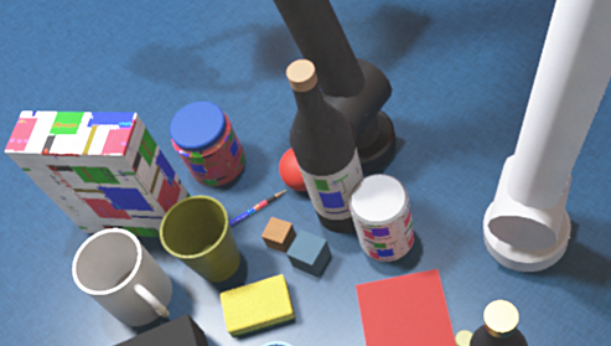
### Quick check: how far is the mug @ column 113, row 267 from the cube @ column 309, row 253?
Straight line: 280 millimetres.

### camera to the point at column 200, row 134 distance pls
Somewhere near 1011 millimetres.

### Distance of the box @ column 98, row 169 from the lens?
Somewhere near 909 millimetres.

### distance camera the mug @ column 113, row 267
The depth is 1006 millimetres.

